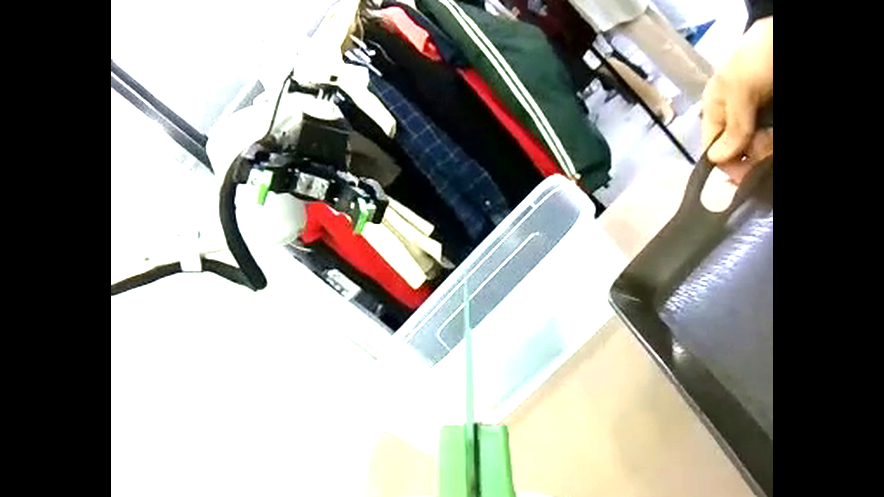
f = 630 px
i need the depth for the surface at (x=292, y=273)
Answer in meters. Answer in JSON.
{"estimate_m": 2.23}
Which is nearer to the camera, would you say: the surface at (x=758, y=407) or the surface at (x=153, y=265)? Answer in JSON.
{"estimate": "surface at (x=758, y=407)"}
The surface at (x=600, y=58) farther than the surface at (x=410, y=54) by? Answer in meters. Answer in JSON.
{"estimate_m": 1.71}
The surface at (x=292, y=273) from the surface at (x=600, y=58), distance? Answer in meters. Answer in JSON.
{"estimate_m": 2.20}
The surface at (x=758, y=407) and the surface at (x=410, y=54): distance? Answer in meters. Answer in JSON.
{"estimate_m": 1.55}
